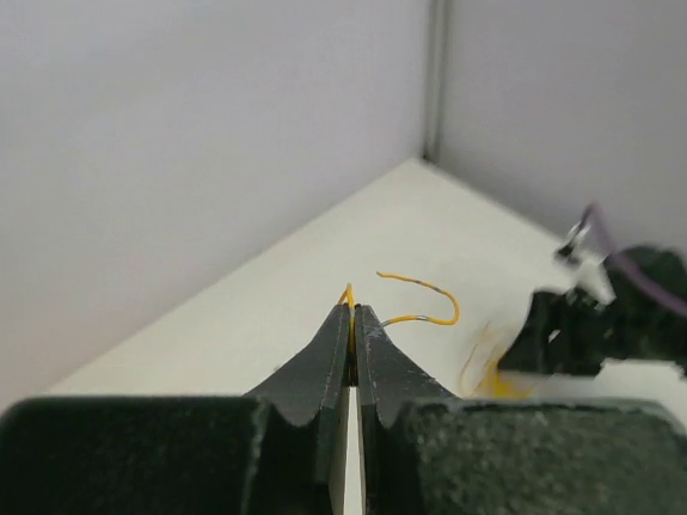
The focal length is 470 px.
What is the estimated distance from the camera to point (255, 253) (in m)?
0.840

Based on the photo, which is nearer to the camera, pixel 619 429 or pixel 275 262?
pixel 619 429

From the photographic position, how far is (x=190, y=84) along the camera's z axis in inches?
23.10

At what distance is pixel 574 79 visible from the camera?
69.7 centimetres

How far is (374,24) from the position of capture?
0.738m

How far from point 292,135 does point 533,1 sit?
0.415 meters

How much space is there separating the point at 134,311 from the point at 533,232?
683 millimetres

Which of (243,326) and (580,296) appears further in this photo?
(243,326)

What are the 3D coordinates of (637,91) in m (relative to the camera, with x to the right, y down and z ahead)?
(0.408, -0.230, 0.633)

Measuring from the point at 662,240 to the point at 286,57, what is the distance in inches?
25.00

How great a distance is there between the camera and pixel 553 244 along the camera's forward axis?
0.808 meters

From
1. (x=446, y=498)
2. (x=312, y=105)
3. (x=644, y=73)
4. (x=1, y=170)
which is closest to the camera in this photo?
(x=446, y=498)

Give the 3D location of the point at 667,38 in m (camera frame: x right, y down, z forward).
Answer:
(0.408, -0.275, 0.573)

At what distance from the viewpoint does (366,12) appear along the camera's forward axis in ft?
2.339

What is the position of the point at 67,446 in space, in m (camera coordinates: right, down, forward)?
(-0.019, 0.013, 0.032)

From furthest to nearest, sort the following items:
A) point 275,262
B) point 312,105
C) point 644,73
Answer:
1. point 275,262
2. point 312,105
3. point 644,73

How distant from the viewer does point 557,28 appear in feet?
2.226

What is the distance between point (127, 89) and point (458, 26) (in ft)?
1.873

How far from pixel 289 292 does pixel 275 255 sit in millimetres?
91

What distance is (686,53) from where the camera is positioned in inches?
22.25

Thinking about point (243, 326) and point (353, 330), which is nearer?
point (353, 330)

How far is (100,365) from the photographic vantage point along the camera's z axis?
71.8cm

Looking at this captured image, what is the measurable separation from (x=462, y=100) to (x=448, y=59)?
82 millimetres
